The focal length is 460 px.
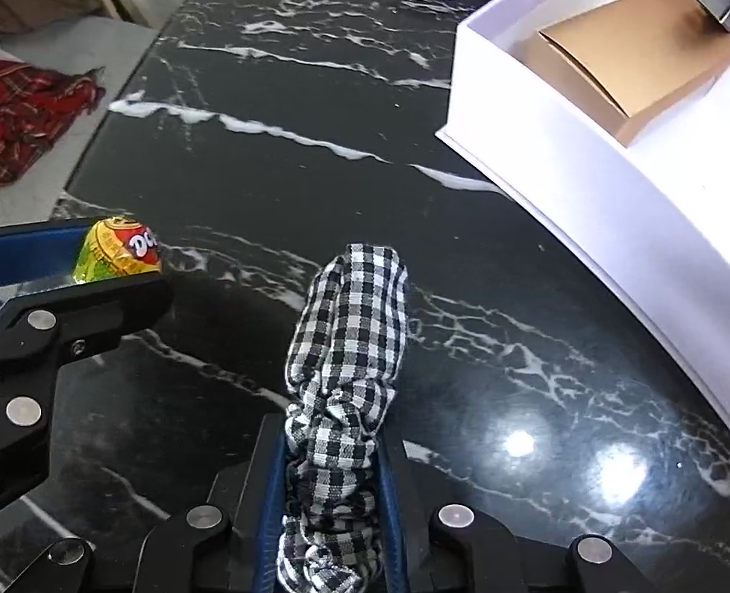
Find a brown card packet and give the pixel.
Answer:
[623, 59]

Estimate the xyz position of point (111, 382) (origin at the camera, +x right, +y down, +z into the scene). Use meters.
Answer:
(-0.094, 0.032, 0.151)

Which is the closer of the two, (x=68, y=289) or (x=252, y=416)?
(x=68, y=289)

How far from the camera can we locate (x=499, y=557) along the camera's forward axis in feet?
0.21

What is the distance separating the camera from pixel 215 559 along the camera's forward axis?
68mm

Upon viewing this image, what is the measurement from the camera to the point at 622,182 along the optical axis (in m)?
0.10

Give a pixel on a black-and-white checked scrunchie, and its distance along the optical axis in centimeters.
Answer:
(347, 350), 11.0 centimeters

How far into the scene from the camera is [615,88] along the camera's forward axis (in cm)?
12.0

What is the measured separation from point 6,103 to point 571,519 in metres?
0.80

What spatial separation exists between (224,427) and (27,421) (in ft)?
0.28

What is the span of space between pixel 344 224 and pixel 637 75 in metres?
0.12

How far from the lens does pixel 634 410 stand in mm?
135

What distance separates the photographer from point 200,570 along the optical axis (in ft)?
0.21

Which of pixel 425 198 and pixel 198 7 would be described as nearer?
pixel 425 198

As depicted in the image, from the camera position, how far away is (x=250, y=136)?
0.17 metres

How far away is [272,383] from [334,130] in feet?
0.32

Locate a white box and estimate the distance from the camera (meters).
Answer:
(526, 186), 0.146 meters

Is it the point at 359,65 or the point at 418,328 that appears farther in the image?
the point at 359,65

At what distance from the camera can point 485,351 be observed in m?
0.14

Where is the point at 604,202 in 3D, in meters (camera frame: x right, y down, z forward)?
(0.069, -0.027, 0.118)
